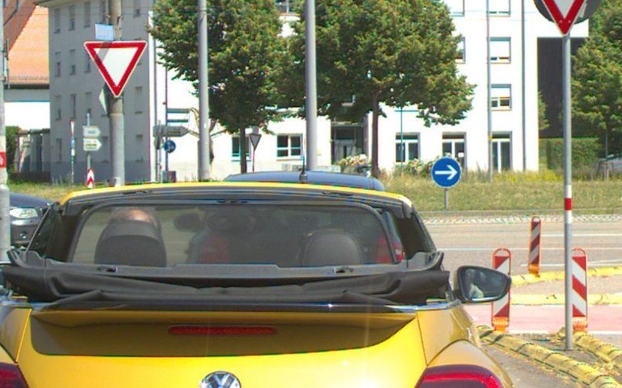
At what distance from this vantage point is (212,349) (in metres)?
7.48

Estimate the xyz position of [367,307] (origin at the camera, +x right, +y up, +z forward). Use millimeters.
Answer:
(159, -319, 7594)

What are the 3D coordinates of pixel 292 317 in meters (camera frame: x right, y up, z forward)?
(-0.05, -0.35, 7.66)

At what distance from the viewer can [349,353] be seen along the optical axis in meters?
7.48

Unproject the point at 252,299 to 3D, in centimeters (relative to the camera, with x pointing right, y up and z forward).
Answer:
(-16, -30, 762)

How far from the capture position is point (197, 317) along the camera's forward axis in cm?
758

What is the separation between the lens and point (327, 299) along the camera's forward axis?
25.2ft

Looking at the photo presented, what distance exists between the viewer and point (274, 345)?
295 inches

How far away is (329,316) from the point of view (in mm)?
7615

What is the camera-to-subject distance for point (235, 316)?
24.9 feet

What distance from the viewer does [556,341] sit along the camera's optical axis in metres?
22.4

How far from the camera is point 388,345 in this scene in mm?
7492
